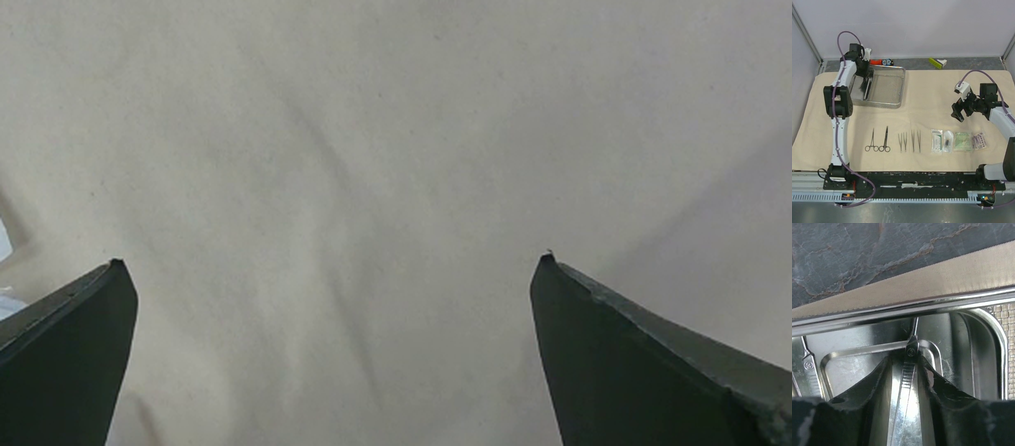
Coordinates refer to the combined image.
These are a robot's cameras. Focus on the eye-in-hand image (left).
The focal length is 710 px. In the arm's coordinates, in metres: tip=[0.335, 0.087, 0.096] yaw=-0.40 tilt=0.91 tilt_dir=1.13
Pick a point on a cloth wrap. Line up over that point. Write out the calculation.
Cloth wrap: pixel (386, 50)
Spot straight below the gripper: (321, 254)
Gap right in the picture ≈ 0.021 m
Gap up in the picture ≈ 0.068 m
Picture right, in the arm's axes = (cos(yaw), sin(yaw)) = (cos(-0.40), sin(-0.40)) = (0.921, -0.389)
Picture up, in the arm's axes = (-sin(yaw), cos(yaw)) = (0.389, 0.921)
Move = gap right · picture right + gap up · picture up = 0.021 · (0.921, -0.389) + 0.068 · (0.389, 0.921) = (0.046, 0.054) m
New position = tip + move = (0.335, 0.087) + (0.046, 0.054) = (0.381, 0.141) m
Distance to move = √(0.046² + 0.054²) = 0.071 m
Already lined up (within 0.02 m)? 0.071 ≥ 0.02, so no
